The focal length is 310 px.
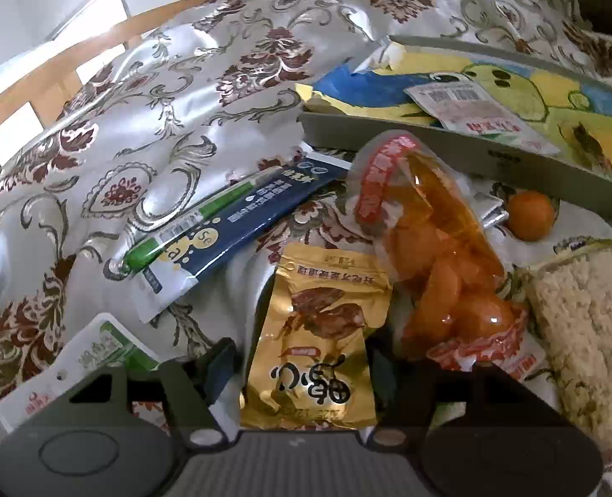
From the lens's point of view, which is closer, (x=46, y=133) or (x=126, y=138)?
(x=126, y=138)

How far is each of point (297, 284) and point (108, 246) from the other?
14.6cm

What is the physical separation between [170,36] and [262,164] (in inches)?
16.61

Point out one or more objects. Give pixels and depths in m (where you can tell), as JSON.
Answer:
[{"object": "pale rice-cake pack", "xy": [589, 324]}, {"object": "navy sachet", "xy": [227, 231], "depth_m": 0.186}, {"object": "wooden chair", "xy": [19, 101]}, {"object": "shallow grey tray", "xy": [442, 143], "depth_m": 0.200}, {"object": "loose orange ball", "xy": [530, 215], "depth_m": 0.159}, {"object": "gold snack packet", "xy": [320, 337], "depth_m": 0.129}]

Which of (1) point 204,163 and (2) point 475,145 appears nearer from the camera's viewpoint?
(2) point 475,145

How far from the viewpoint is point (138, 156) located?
27.2cm

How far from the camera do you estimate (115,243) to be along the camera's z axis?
194 mm

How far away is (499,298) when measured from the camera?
12.7cm

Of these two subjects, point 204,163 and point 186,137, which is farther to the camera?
point 186,137

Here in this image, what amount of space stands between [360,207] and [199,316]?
0.112 meters

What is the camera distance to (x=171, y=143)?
0.287 m

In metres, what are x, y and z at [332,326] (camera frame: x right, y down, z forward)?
(0.012, 0.033, 0.132)

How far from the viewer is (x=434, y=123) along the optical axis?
253 millimetres

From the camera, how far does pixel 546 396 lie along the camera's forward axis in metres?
0.096

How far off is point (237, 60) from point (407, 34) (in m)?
0.262

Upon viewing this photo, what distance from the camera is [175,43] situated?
444mm

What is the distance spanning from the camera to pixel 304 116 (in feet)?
0.822

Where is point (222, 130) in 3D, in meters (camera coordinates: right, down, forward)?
(-0.083, -0.119, 0.290)
